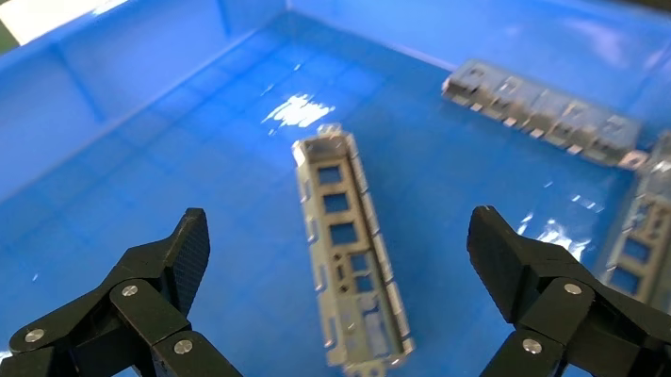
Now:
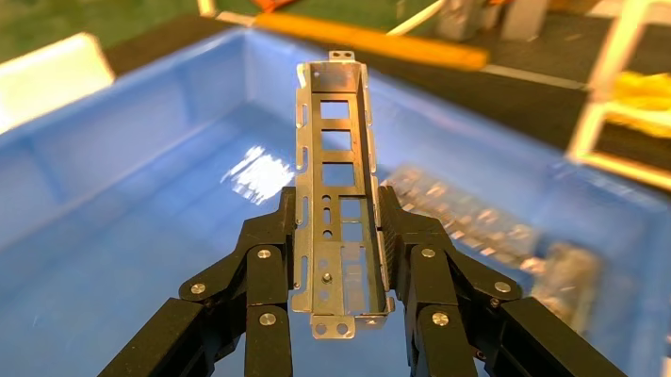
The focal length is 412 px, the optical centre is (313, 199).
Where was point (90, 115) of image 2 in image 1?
[118, 22]
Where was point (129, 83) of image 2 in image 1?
out of view
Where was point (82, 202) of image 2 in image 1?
[121, 122]
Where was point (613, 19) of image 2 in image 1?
out of view
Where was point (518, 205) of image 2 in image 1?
[613, 94]
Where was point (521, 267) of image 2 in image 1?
[620, 163]
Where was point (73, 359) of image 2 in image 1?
hidden
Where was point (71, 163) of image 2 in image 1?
[104, 78]
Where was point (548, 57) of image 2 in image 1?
out of view
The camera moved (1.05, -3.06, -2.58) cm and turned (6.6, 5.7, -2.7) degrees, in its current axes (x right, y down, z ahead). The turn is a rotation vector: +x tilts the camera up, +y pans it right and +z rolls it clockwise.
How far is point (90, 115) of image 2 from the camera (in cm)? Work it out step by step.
In image 1: (118, 22)
Lens distortion: small
Corrected for the turn = (118, 22) rotated by (-6.6, -5.7, 2.7) degrees = (83, 58)
Disparity in y = 58 - 115 = -57 px
Pixels from centre = 58 - 199 = -141 px
Depth = (focal length * move down - pixels from centre * move ahead) / disparity = (412 * (-3.06) - (-141) * (-2.58)) / (-57) = (-1260.72 - 363.78) / (-57) = -1624.5 / (-57) = 28.5 cm
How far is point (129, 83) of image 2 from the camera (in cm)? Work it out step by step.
In image 1: out of view, so can't triangulate
Depth by eye ≈ 29.7 cm
